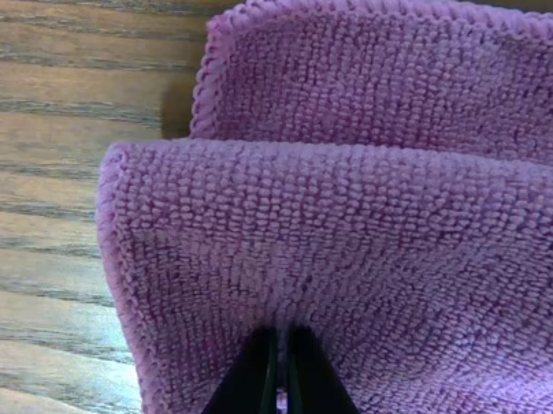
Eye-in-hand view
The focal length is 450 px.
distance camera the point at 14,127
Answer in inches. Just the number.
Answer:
3.6
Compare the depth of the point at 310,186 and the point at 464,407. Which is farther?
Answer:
point at 464,407
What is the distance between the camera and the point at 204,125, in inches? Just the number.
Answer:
3.3
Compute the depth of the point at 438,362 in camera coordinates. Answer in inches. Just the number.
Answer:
3.5
